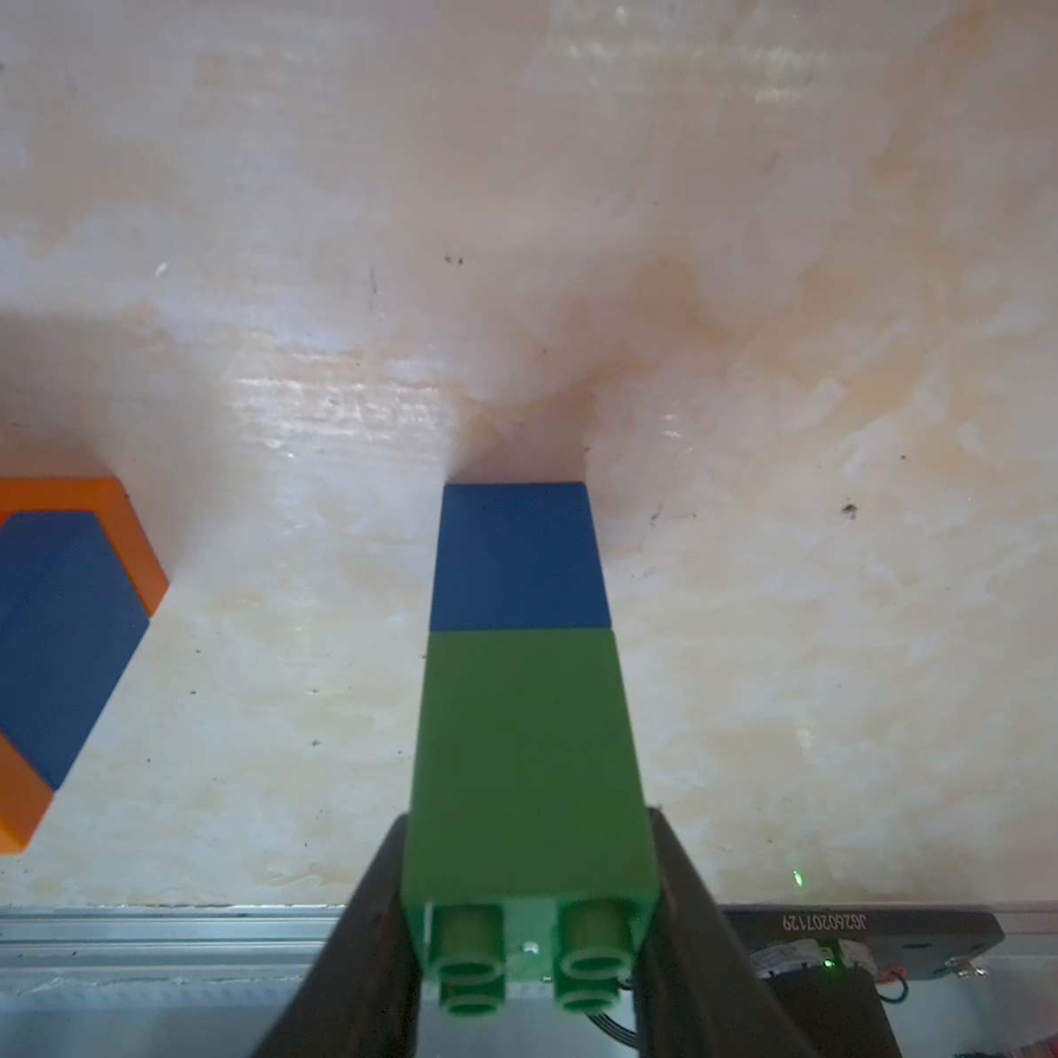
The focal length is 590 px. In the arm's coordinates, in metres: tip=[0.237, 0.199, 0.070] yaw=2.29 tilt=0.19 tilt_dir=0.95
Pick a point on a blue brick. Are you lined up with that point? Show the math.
Blue brick: pixel (519, 562)
Where the gripper would land: (514, 565)
Gap right in the picture ≈ 0.000 m
Gap up in the picture ≈ 0.025 m
Picture right, in the arm's axes = (cos(yaw), sin(yaw)) = (cos(2.29), sin(2.29)) = (-0.659, 0.752)
Picture up, in the arm's axes = (-sin(yaw), cos(yaw)) = (-0.752, -0.659)
Move = gap right * picture right + gap up * picture up = 0.000 * (-0.659, 0.752) + 0.025 * (-0.752, -0.659) = (-0.019, -0.016) m
New position = tip + move = (0.237, 0.199) + (-0.019, -0.016) = (0.218, 0.183) m
Distance to move = sqrt((-0.019)^2 + (-0.016)^2) = 0.025 m
Lined up (within 0.02 m)? 0.025 >= 0.02, so no
